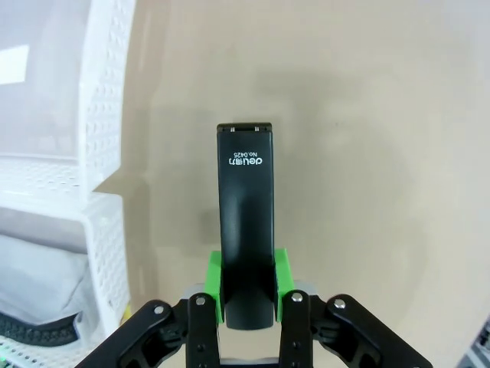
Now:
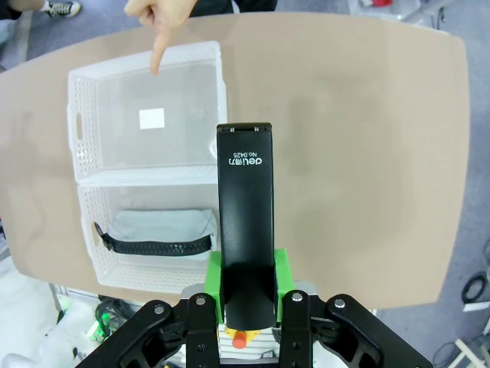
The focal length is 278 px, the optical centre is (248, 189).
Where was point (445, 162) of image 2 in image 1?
out of view
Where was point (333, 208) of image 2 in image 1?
[335, 279]
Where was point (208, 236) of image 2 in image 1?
[72, 318]
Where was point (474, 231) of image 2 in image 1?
hidden
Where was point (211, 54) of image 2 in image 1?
out of view
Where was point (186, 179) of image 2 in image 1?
[22, 196]
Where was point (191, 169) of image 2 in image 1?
[50, 170]
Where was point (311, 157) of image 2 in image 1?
[308, 173]
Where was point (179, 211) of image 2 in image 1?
[39, 249]
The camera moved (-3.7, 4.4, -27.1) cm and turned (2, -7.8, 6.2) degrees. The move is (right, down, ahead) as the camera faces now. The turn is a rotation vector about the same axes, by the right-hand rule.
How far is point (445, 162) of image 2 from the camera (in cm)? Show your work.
Match in image 1: out of view, so can't triangulate
Depth by eye: about 44.6 cm
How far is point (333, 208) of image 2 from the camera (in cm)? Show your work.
Match in image 1: (335, 279)
Lens distortion: too large to triangulate
Depth by eye: about 49.0 cm
